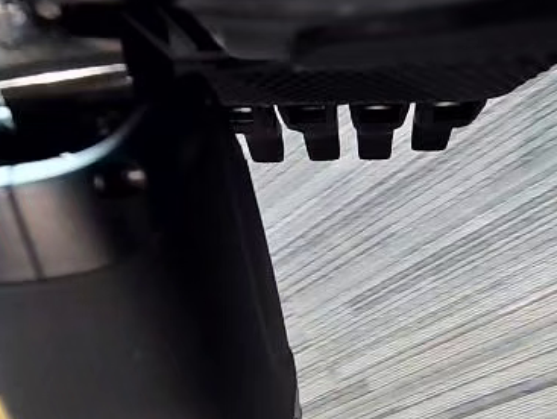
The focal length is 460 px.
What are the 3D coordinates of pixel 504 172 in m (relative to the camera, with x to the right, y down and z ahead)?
(0.261, -0.043, 0.503)

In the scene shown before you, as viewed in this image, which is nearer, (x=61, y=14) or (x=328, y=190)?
(x=61, y=14)

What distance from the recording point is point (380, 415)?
60.4 centimetres

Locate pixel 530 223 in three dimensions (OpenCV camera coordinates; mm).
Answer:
(288, 17, 493)

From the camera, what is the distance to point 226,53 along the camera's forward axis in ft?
0.182

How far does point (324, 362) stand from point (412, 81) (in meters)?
0.625

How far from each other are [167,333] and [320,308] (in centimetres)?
60.6

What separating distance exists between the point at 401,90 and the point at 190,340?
0.047m

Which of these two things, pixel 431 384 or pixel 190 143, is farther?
pixel 431 384

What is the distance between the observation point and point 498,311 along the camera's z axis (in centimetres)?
51.7

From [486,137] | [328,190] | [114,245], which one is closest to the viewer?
[114,245]

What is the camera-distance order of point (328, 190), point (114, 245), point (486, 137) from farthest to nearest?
point (328, 190) > point (486, 137) > point (114, 245)

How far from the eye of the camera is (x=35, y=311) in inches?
1.85

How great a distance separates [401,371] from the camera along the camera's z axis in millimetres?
584

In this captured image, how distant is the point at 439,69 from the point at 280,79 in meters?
0.022

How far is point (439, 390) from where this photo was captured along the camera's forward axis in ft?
1.839

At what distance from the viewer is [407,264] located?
569 millimetres

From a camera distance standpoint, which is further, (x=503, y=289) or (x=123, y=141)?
(x=503, y=289)

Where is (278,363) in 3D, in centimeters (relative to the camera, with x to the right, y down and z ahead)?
(0.0, 2.4, 6.9)

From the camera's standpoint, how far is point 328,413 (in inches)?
25.35

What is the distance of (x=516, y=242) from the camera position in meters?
0.501

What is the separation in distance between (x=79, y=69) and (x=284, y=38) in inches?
0.87

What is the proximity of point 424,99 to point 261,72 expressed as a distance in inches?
1.12
